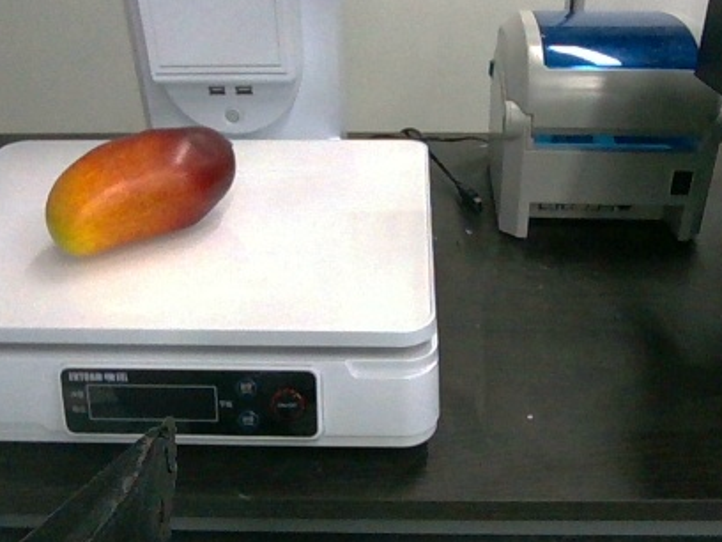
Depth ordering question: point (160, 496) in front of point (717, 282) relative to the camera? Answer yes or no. yes
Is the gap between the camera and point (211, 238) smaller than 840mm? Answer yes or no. yes
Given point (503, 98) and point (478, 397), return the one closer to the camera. point (478, 397)
